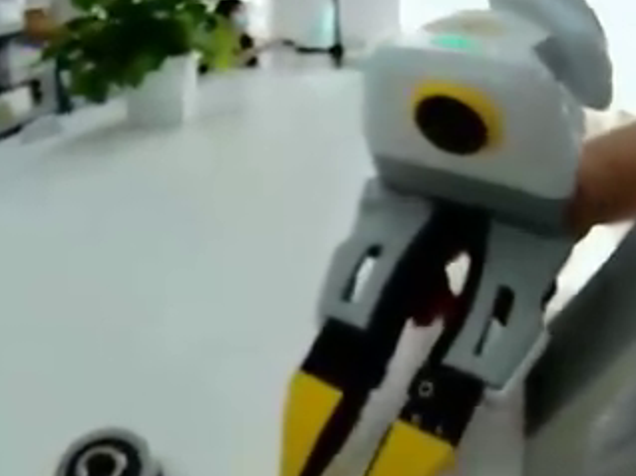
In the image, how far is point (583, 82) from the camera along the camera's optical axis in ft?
0.36

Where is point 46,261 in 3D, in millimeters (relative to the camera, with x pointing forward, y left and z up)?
(295, 218, -9)

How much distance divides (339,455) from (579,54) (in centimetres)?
17.1

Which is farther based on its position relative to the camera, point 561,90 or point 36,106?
point 36,106

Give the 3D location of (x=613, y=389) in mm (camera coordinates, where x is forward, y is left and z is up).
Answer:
(159, -145, -62)

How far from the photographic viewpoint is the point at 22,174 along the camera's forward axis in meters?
0.55

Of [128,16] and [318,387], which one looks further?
[128,16]

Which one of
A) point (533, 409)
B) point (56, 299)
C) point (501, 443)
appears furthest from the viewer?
point (56, 299)

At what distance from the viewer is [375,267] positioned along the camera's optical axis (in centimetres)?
15.4

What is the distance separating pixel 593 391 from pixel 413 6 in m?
5.33

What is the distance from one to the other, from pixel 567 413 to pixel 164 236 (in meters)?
0.30

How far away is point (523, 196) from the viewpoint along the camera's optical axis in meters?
0.13

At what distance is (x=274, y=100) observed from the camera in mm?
939

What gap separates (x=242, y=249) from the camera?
0.30m

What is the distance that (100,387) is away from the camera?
0.593ft

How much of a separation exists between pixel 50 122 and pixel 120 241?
30.54 inches

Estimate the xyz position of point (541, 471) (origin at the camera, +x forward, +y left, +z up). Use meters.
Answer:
(0.158, -0.110, -0.101)

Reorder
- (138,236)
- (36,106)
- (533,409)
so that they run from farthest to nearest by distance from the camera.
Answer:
(36,106), (138,236), (533,409)

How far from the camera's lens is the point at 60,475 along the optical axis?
11.5 centimetres

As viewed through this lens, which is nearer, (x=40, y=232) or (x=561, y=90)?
(x=561, y=90)

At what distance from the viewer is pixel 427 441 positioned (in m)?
0.12

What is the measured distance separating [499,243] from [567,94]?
0.06 meters

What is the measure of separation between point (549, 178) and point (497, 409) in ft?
0.38
